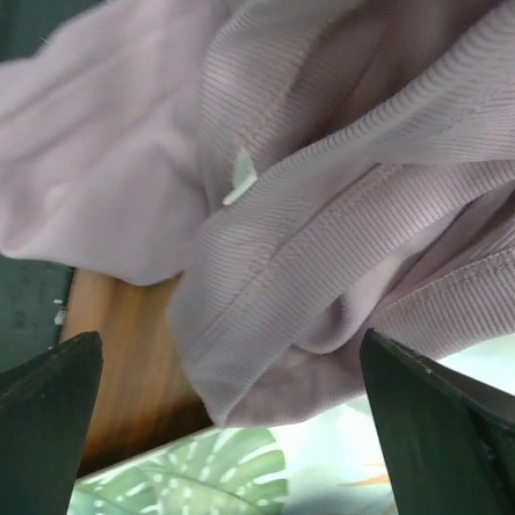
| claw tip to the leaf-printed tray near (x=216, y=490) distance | 11.8cm |
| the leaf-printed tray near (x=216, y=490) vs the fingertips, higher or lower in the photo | lower |
